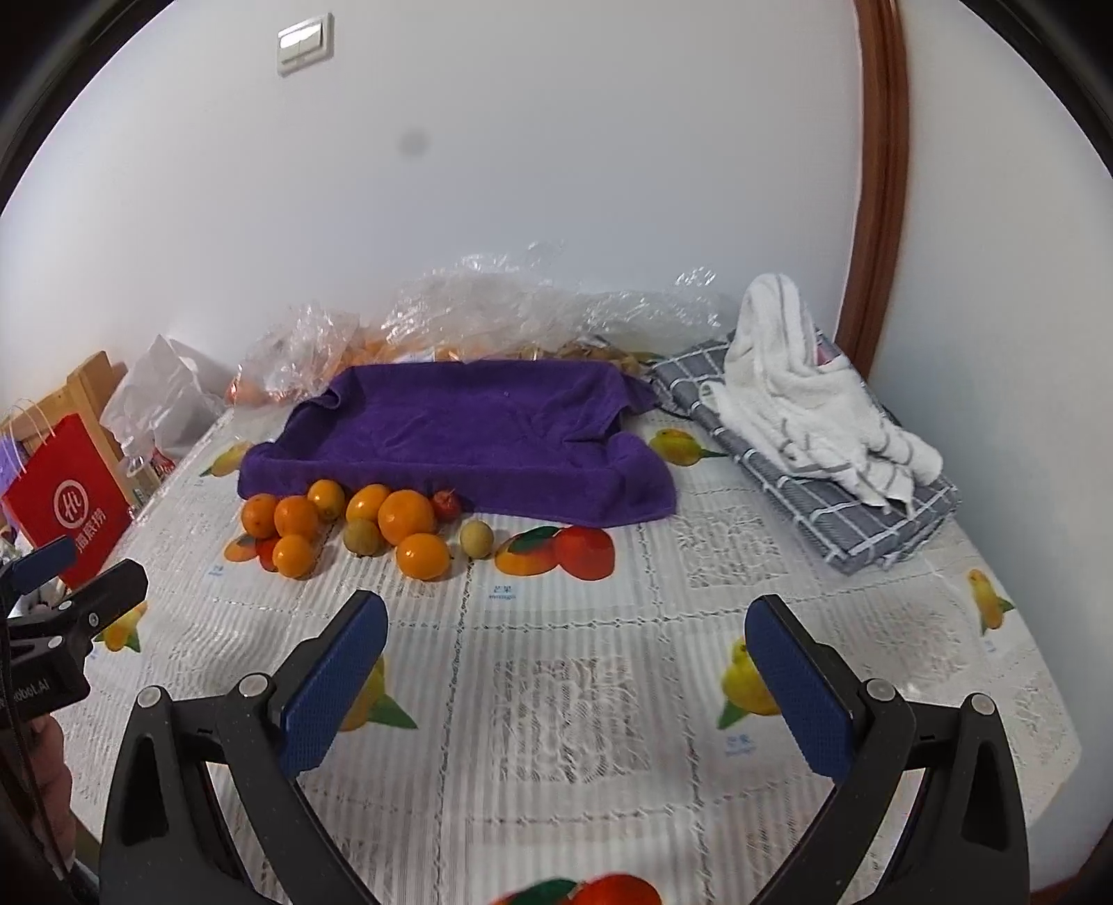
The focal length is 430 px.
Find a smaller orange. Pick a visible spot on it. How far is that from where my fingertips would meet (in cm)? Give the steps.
Where the fingertips would meet: pixel (568, 591), depth ≈ 12.9 cm
Smaller orange: pixel (423, 557), depth ≈ 26.4 cm
Forward = object depth − fingertip depth = 26.4 − 12.9 = 13.5 cm
Right of the fingertips ≈ -9.3 cm
Down from the fingertips ≈ 1.8 cm
Straight-line distance = √(forward² + right² + down²) = √(13.5² + (-9.3)² + 1.8²) = 16.5 cm
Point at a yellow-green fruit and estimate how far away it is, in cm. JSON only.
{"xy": [477, 539], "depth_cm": 28.3}
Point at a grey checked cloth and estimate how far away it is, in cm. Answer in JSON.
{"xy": [852, 535], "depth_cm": 26.2}
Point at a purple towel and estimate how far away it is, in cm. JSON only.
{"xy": [523, 438], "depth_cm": 40.2}
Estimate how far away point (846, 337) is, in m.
0.55
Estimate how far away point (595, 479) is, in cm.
30.8
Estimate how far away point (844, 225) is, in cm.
45.9
